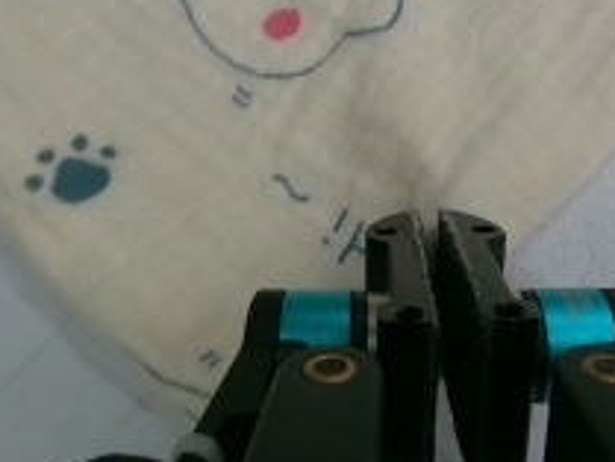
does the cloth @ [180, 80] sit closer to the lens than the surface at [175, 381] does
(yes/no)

No

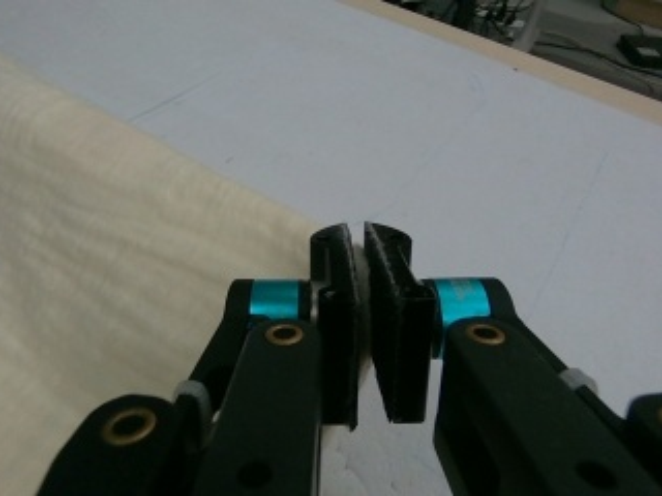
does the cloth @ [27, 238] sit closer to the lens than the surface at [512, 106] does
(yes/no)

Yes

